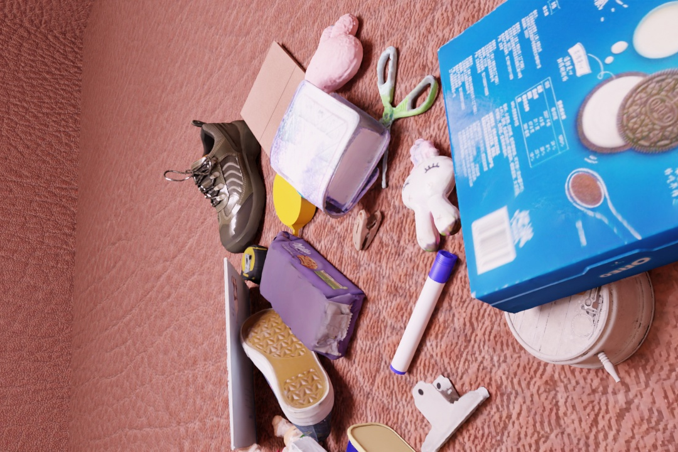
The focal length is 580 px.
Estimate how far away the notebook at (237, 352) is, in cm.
84.5
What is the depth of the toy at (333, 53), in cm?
76.5
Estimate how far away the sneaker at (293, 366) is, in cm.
76.8
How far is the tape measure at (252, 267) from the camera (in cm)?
92.0
